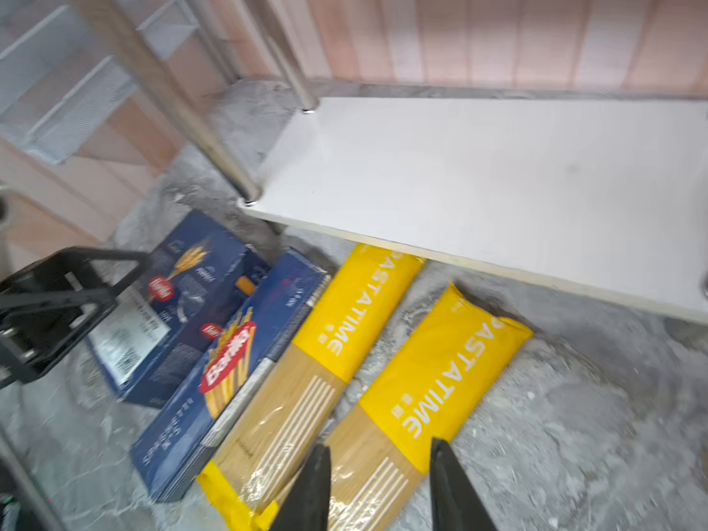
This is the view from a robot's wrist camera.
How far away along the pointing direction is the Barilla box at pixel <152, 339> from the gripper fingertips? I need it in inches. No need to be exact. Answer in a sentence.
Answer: Along where the gripper points, the separation between its tips and the Barilla box at pixel <152, 339> is 9 in.
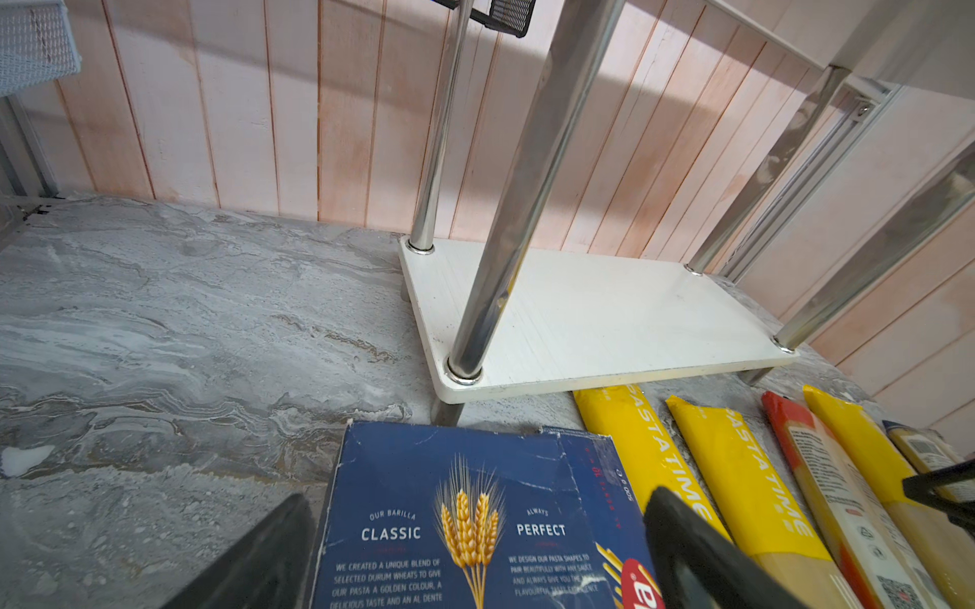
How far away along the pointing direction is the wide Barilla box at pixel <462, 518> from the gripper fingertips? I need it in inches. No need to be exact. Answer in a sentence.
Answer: Along where the gripper points, the separation between its tips and the wide Barilla box at pixel <462, 518> is 2 in.
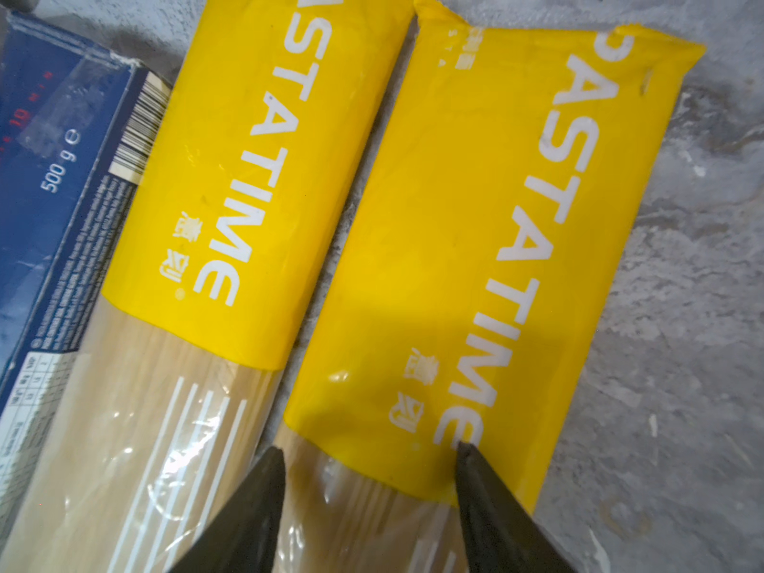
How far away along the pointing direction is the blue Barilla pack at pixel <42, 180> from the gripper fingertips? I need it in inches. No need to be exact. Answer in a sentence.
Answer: Along where the gripper points, the separation between its tips and the blue Barilla pack at pixel <42, 180> is 2 in.
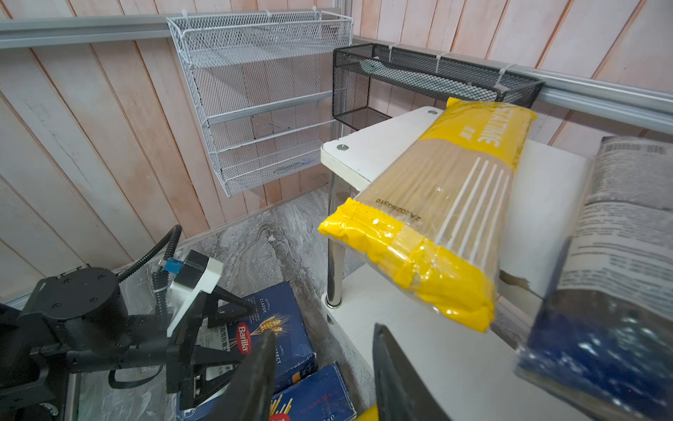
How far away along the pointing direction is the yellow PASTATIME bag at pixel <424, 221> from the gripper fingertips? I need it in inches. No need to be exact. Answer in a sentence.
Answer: Along where the gripper points, the separation between its tips and the yellow PASTATIME bag at pixel <424, 221> is 2 in.
